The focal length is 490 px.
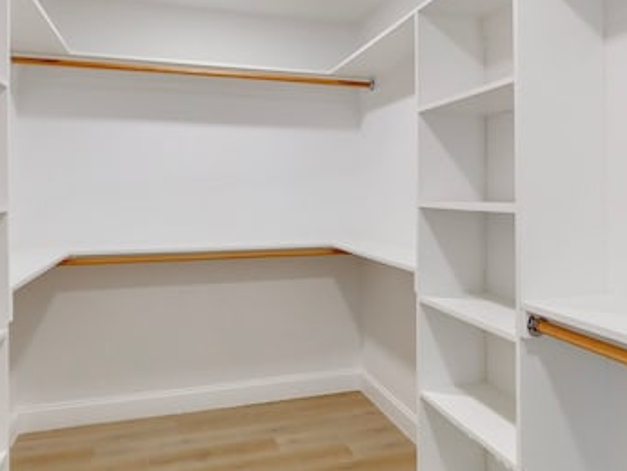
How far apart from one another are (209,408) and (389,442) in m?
1.09

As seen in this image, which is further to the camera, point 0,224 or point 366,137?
point 366,137

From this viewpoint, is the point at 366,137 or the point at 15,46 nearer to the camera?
the point at 15,46

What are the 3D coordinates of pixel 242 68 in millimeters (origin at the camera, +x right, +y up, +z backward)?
(-387, 932, -2627)

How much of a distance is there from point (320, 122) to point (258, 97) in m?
0.42

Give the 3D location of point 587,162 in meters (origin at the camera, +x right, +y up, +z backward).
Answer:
(0.81, 0.22, -1.40)

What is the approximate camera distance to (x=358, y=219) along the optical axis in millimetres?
3110

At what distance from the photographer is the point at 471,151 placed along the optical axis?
1.92m

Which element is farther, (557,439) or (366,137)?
(366,137)

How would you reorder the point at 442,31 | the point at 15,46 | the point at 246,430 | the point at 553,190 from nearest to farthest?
the point at 553,190, the point at 442,31, the point at 15,46, the point at 246,430

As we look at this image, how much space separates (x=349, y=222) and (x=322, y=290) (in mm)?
466

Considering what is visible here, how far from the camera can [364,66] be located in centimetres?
265

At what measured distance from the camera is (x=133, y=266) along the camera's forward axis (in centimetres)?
287

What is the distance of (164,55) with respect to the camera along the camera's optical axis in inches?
112

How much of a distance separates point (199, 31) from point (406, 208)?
1.65 meters

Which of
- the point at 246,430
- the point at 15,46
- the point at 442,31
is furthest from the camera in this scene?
the point at 246,430

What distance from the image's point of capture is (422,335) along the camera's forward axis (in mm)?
1976

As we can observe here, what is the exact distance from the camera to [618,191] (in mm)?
1386

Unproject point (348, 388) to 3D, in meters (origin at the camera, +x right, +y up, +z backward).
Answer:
(0.23, -0.96, -3.25)

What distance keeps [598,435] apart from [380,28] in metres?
2.27

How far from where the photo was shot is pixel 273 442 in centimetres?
263

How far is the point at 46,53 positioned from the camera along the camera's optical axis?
2.46 meters

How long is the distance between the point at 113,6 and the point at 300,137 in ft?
4.37
